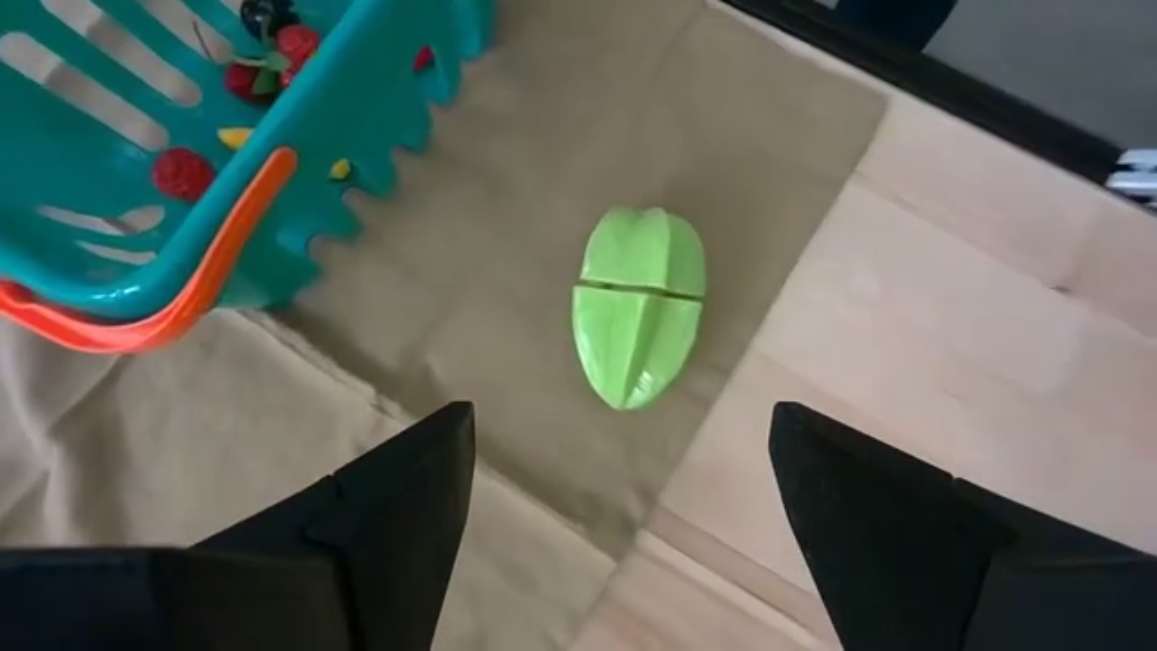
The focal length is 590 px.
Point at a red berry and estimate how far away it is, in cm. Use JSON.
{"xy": [183, 172], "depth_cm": 25.8}
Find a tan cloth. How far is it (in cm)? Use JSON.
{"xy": [637, 105], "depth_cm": 26.9}
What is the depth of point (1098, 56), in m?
0.265
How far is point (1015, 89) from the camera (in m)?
0.263
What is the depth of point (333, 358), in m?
0.253
